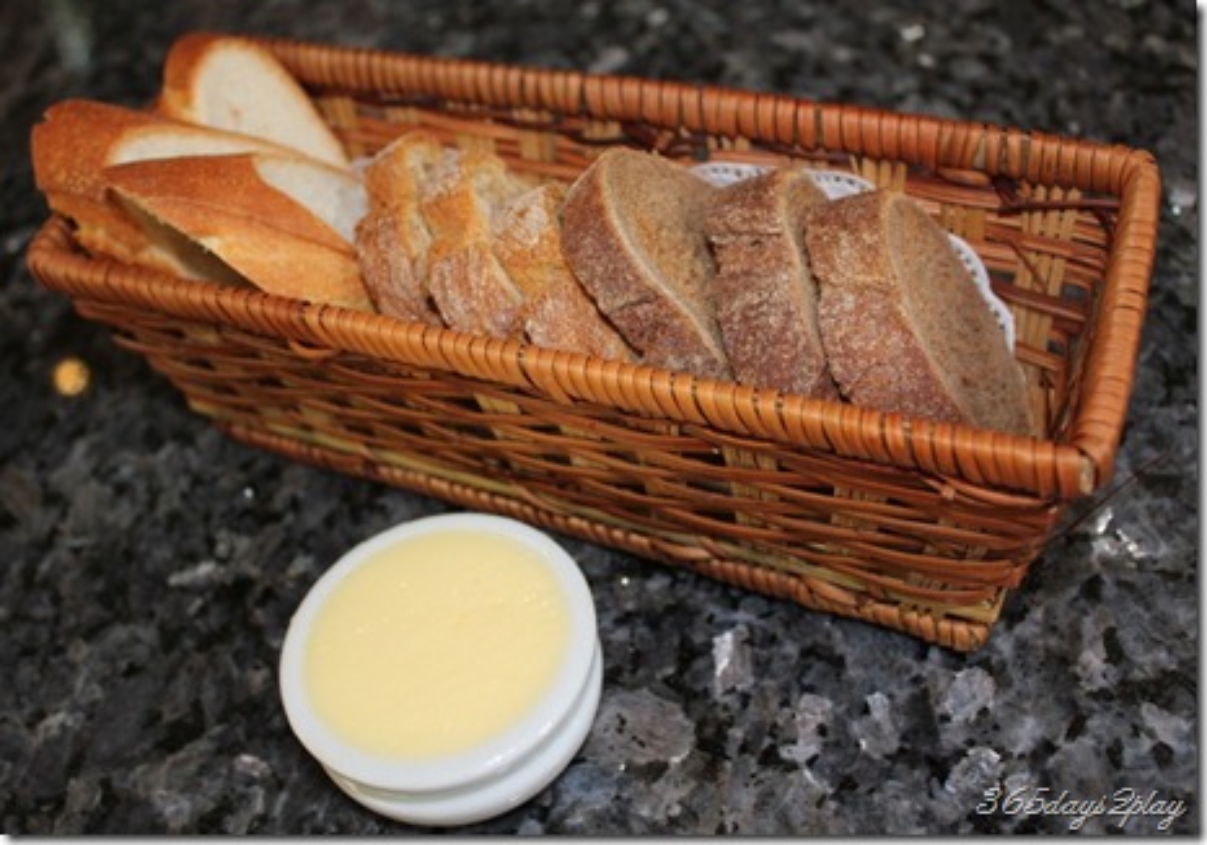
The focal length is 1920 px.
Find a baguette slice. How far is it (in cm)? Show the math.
Position in the image: (257, 219)
Opposite edges: (112, 167), (358, 265)
Size in the image = √((358 − 112)² + (265 − 167)²) = 265 px
Real size ≈ 7.1 cm
Distance from the camera = focal length × real size ÷ size in the image = 1920 × 7.1 ÷ 265 = 51.4 cm
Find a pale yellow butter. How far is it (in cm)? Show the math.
Position in the image: (436, 644)
Opposite edges: (314, 703), (560, 587)
Size in the image = √((560 − 314)² + (703 − 587)²) = 272 px
Real size ≈ 6.5 cm
Distance from the camera = focal length × real size ÷ size in the image = 1920 × 6.5 ÷ 272 = 45.9 cm
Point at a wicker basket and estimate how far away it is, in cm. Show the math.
Position in the image: (674, 428)
Opposite edges: (29, 265), (1125, 390)
Size in the image = √((1125 − 29)² + (390 − 265)²) = 1103 px
Real size ≈ 27.9 cm
Distance from the camera = focal length × real size ÷ size in the image = 1920 × 27.9 ÷ 1103 = 48.6 cm
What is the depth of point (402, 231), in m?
0.506
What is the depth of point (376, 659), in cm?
45.9
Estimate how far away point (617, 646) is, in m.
0.494
